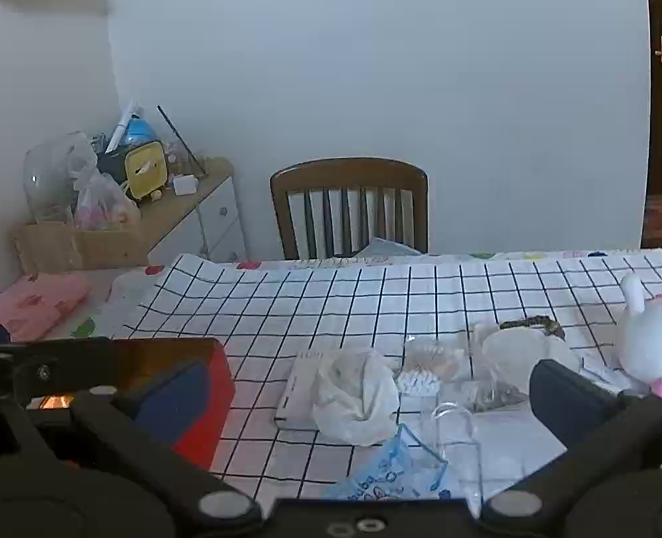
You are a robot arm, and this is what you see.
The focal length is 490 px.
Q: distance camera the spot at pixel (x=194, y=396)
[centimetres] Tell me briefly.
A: The spot at pixel (x=194, y=396) lies at roughly 11.8 centimetres from the camera.
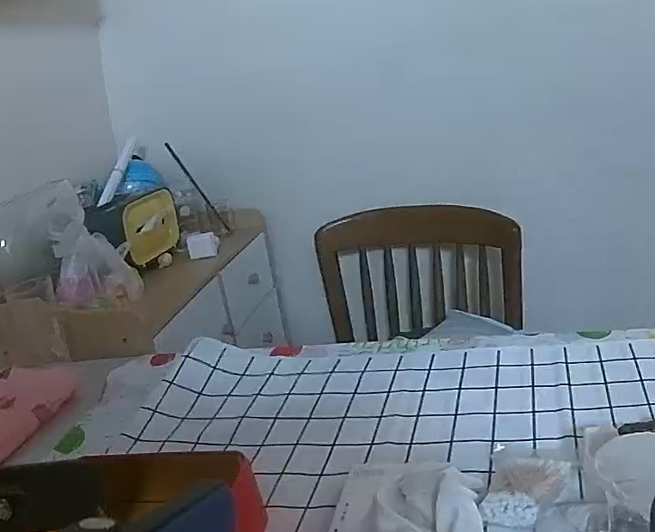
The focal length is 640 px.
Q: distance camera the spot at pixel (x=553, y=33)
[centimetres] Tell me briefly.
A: The spot at pixel (x=553, y=33) lies at roughly 121.4 centimetres from the camera.
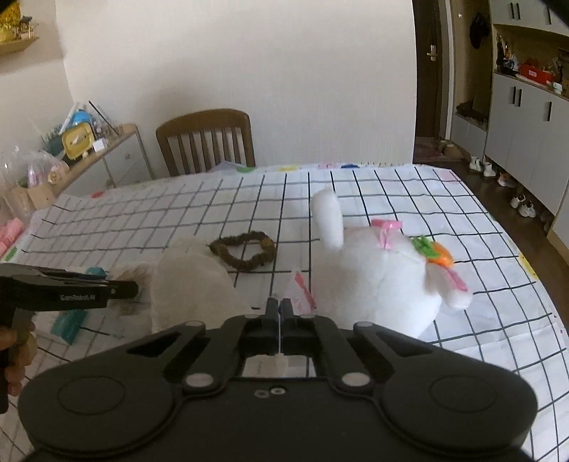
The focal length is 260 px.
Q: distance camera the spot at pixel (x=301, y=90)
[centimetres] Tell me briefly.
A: The spot at pixel (x=301, y=90) lies at roughly 95.5 centimetres from the camera.
